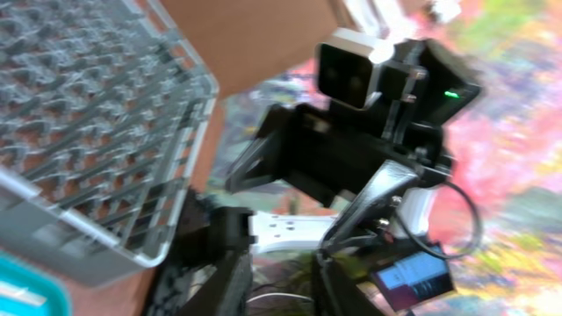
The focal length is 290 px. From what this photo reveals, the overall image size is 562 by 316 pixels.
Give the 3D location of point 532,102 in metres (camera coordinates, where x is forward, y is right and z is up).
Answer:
(0.782, 0.694, 0.157)

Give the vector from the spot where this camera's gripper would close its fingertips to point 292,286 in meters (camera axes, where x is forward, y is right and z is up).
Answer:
(1.244, 0.052, -0.568)

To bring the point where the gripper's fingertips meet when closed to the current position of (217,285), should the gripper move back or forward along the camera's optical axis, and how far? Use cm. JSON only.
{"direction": "back", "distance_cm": 3.0}

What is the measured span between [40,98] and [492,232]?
125.7 cm

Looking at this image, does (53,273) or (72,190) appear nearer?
(53,273)

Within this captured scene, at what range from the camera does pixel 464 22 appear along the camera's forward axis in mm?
732

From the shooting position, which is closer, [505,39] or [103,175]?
[103,175]

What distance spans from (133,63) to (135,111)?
11.2 cm

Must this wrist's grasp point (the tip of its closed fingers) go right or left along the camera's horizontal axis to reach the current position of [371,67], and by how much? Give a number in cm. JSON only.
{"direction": "right", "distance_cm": 5.5}

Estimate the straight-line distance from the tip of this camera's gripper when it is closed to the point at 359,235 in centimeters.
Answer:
10.8

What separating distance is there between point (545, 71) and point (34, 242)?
110.8cm

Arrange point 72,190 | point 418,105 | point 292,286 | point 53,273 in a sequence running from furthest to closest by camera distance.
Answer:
point 292,286, point 72,190, point 53,273, point 418,105

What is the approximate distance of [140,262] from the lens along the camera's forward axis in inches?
13.41

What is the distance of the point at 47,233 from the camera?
29.8 centimetres

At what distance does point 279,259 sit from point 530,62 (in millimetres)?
1130

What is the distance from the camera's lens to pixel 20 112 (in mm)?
363

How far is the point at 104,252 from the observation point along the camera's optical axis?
0.32m

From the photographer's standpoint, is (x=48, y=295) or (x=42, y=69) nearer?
(x=48, y=295)

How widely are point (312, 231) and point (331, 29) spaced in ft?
1.86

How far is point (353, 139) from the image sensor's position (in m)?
0.21

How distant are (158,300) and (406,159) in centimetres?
41.5

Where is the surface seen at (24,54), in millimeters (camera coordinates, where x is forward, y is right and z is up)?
(393, -359, 145)

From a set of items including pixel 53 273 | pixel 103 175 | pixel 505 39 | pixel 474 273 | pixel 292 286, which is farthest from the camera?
pixel 292 286

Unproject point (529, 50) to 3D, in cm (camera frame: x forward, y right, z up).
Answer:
(73.5, 64.3, 28.2)

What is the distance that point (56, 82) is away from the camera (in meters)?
0.42

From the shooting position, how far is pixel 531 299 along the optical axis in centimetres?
106.4

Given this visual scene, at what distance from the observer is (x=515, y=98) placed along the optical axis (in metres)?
0.79
